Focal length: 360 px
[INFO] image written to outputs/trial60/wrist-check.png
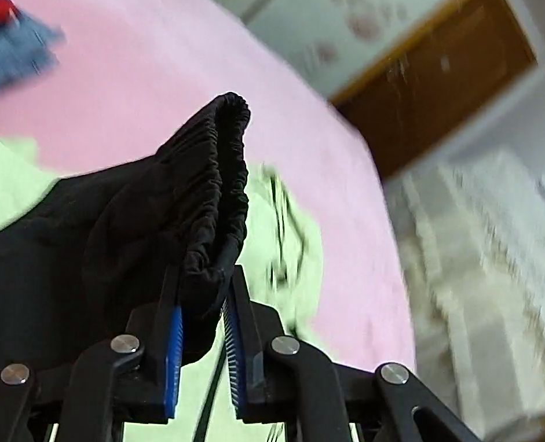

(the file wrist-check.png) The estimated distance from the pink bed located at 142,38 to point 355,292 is 0.629 m.
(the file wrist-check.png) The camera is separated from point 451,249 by 1.479 m.
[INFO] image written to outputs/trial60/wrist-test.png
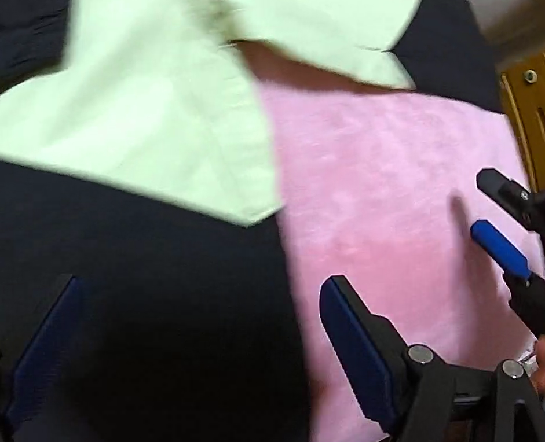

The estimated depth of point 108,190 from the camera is 0.173 m.
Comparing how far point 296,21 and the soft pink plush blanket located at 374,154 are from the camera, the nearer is point 296,21.
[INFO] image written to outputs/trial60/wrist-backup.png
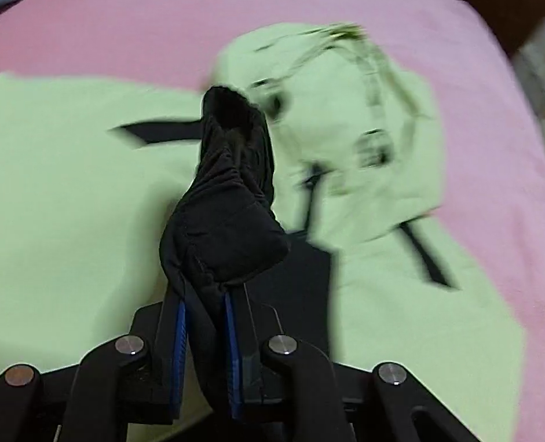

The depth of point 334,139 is 0.310 m.
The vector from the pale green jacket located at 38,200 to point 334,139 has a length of 0.243 m.
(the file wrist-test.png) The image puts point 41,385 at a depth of 0.068 m.
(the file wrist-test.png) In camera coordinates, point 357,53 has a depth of 0.228 m.
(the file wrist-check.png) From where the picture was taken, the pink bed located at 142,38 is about 0.579 m away.
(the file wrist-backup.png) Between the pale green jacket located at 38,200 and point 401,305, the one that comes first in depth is the pale green jacket located at 38,200.
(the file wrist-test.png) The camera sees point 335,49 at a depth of 0.217 m.
